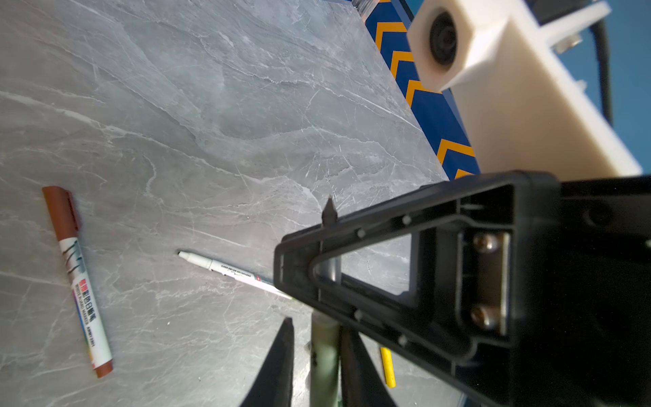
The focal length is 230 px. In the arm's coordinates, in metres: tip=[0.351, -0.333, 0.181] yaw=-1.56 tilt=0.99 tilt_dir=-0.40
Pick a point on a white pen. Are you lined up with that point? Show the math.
White pen: at (213, 265)
Spot straight below the gripper: (232, 315)
Error right in the picture ≈ -0.026 m
Error up in the picture ≈ 0.043 m
Picture right, in the arm's axes = (cos(yaw), sin(yaw)) = (cos(-1.56), sin(-1.56)) = (0.011, -1.000)
Picture up, in the arm's axes = (-sin(yaw), cos(yaw)) = (1.000, 0.011)
Move = error right * picture right + error up * picture up = -0.026 * (0.011, -1.000) + 0.043 * (1.000, 0.011) = (0.043, 0.026) m
New position = tip + move = (0.351, -0.333) + (0.043, 0.026) = (0.394, -0.307) m
Length of the move = sqrt(0.043^2 + 0.026^2) = 0.050 m
Lined up (within 0.02 m)? 0.050 >= 0.02, so no
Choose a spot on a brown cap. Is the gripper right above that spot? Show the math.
Brown cap: at (64, 218)
Spot straight below the gripper: (232, 315)
Error right in the picture ≈ -0.138 m
Error up in the picture ≈ 0.067 m
Picture right, in the arm's axes = (cos(yaw), sin(yaw)) = (cos(-1.56), sin(-1.56)) = (0.011, -1.000)
Picture up, in the arm's axes = (-sin(yaw), cos(yaw)) = (1.000, 0.011)
Move = error right * picture right + error up * picture up = -0.138 * (0.011, -1.000) + 0.067 * (1.000, 0.011) = (0.065, 0.139) m
New position = tip + move = (0.351, -0.333) + (0.065, 0.139) = (0.416, -0.194) m
Length of the move = sqrt(0.065^2 + 0.139^2) = 0.153 m
Lined up (within 0.02 m)? 0.153 >= 0.02, so no
